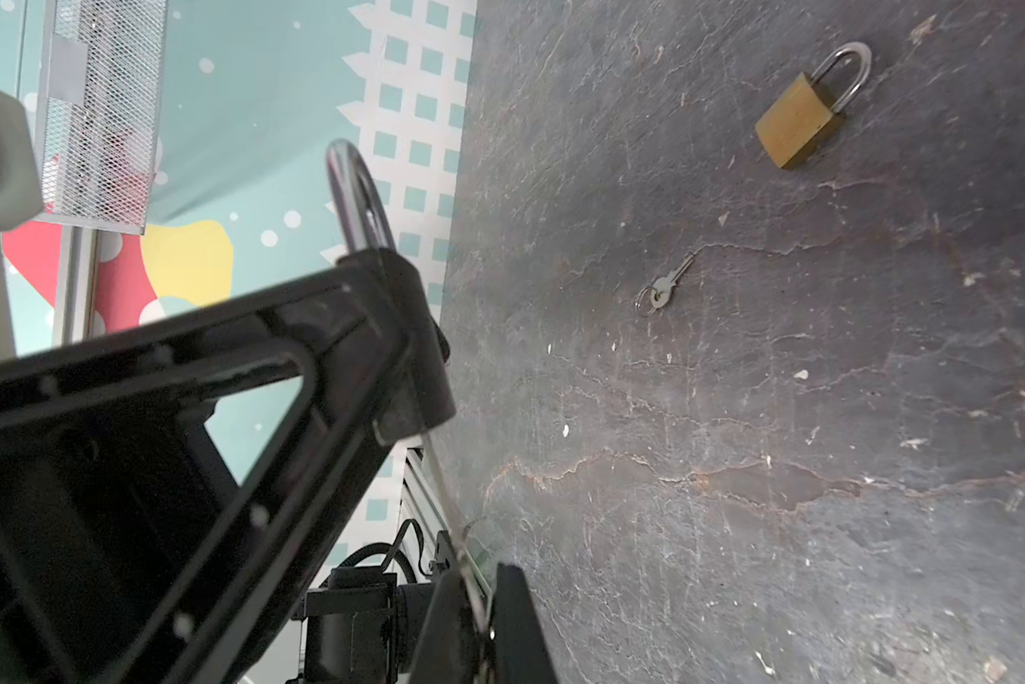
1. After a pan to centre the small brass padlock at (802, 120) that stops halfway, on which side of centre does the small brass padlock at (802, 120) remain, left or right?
Right.
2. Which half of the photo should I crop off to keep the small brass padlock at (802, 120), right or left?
Left.
